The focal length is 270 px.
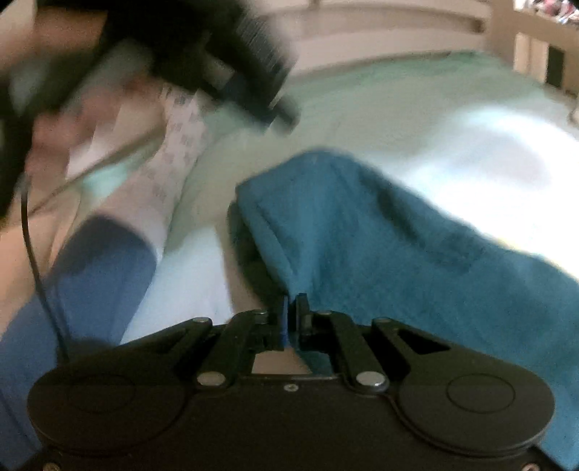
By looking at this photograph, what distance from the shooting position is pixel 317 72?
58.7 cm

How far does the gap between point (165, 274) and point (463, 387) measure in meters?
0.279

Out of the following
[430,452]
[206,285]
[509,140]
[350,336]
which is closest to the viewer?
[430,452]

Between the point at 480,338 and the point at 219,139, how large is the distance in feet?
1.581

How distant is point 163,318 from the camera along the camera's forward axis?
22.6 cm

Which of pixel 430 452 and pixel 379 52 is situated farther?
pixel 379 52

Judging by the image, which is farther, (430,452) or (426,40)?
(426,40)

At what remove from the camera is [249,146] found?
1.364 ft

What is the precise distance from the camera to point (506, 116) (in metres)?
0.391

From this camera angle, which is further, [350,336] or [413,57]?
[413,57]

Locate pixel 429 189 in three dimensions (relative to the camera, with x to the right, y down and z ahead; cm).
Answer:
(15.6, -6.3, 28.4)

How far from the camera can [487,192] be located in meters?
0.267

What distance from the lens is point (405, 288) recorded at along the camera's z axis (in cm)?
18.3

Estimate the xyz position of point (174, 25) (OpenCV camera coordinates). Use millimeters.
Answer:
(-71, -127, 107)

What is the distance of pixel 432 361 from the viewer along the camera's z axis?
0.060 m

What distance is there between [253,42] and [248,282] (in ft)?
0.626

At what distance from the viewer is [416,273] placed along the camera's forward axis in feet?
0.617

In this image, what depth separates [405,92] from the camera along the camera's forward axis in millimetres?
489

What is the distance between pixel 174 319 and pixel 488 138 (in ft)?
1.663

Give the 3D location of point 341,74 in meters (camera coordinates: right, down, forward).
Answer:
(0.119, -0.444, 0.607)

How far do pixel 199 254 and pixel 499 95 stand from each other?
766 mm

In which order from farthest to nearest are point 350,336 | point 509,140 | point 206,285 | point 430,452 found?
point 509,140 → point 206,285 → point 350,336 → point 430,452

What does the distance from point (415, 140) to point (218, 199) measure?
11.59 inches
